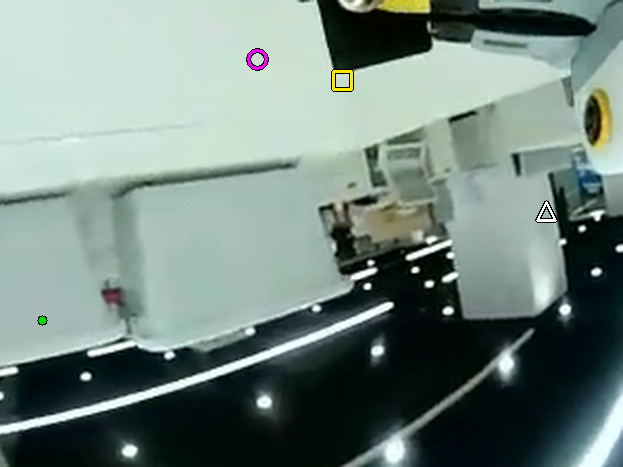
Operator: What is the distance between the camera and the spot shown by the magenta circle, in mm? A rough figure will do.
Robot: Around 306 mm
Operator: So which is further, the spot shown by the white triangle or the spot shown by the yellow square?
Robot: The spot shown by the white triangle
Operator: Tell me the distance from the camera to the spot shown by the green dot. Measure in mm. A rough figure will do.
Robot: Around 583 mm
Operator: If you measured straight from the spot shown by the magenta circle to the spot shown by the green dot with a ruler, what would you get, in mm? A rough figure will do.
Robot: Around 539 mm
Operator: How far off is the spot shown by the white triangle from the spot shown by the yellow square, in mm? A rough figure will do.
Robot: Around 4145 mm
